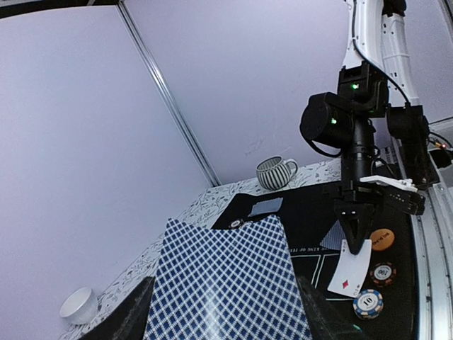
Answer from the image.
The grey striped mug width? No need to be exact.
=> 13 centimeters
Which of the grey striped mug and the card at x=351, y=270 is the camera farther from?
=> the grey striped mug
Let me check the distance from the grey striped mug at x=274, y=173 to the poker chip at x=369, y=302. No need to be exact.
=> 48 centimeters
